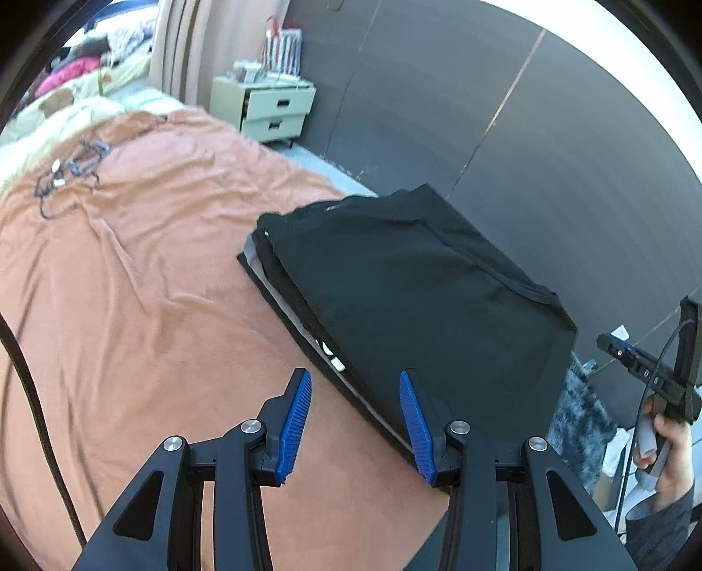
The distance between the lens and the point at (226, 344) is 23.1 centimeters.
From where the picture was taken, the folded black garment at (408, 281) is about 23.6 centimeters away.
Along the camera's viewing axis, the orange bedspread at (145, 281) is 23.7 centimeters out.
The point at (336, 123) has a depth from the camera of 112.7 centimeters.
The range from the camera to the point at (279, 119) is 104.6 centimeters.
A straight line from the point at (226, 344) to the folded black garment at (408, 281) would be 17.8 centimeters long.
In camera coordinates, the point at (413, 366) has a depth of 19.2 centimeters.
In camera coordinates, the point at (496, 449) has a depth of 6.8 centimeters.
